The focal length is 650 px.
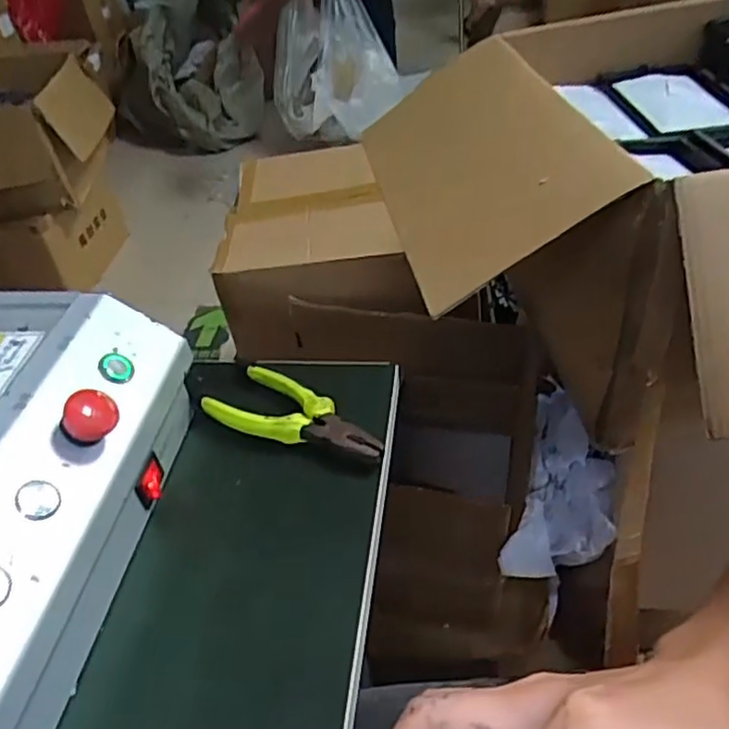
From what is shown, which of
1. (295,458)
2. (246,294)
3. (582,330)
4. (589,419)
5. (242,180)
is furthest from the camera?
(242,180)

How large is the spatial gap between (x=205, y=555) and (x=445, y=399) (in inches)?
25.52

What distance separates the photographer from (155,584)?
41.1 centimetres

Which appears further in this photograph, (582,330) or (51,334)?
(582,330)

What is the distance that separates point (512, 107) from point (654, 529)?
19.35 inches

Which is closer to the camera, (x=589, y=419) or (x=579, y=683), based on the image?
(x=579, y=683)

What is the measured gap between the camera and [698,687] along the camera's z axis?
0.243 meters

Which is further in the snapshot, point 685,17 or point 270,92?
point 270,92

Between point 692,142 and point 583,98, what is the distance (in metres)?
0.145

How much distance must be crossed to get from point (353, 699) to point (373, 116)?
2.465 m

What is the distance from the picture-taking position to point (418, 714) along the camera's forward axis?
0.788 feet

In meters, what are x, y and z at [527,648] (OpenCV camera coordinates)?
(0.202, 0.353, 0.809)

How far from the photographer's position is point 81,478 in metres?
0.358

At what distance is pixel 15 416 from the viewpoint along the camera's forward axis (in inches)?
14.16

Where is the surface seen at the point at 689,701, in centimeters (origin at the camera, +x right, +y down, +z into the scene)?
(11.7, 12.2, 23.5)

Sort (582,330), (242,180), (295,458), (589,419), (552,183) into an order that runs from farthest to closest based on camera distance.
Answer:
(242,180) → (552,183) → (589,419) → (582,330) → (295,458)

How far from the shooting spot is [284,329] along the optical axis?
114.7 cm

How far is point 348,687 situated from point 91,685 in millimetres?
144

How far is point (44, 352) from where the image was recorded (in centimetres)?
39.6

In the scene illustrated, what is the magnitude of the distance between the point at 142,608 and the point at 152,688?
5.2 cm

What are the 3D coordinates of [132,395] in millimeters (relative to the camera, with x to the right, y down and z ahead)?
(-142, 19, 401)

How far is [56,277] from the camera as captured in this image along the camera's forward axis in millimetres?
2068

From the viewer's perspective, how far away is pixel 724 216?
43.6 cm
